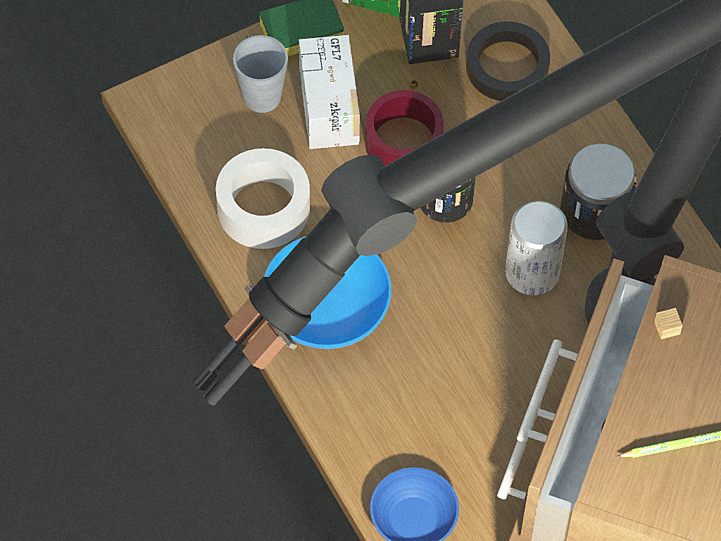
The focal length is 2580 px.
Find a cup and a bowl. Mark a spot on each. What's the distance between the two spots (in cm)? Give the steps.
Cup: pixel (260, 72), depth ≈ 323.5 cm
Bowl: pixel (414, 506), depth ≈ 297.5 cm
Offset across the image ≈ 55.2 cm
Depth offset = 323.5 − 297.5 = 26.0 cm
Straight-line distance = √(offset across the image² + depth offset²) = √(55.2² + 26.0²) = 61.0 cm
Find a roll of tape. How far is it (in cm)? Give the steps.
Position in the image: (501, 35)
Edge pixels: (468, 77), (542, 36)
Size in pixels = √((542 − 468)² + (77 − 36)²) = 85 px
Real size ≈ 10.9 cm
Depth = focal length × real size ÷ size in pixels = 2580 × 10.9 ÷ 85 = 330.8 cm
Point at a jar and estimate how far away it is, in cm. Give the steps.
Position in the image: (595, 186)
Edge pixels: (570, 228), (619, 148)
Size in pixels = √((619 − 570)² + (228 − 148)²) = 94 px
Real size ≈ 11.7 cm
Depth = focal length × real size ÷ size in pixels = 2580 × 11.7 ÷ 94 = 321.1 cm
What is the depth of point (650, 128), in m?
4.30
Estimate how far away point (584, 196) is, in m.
3.07
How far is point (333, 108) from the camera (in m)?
3.15
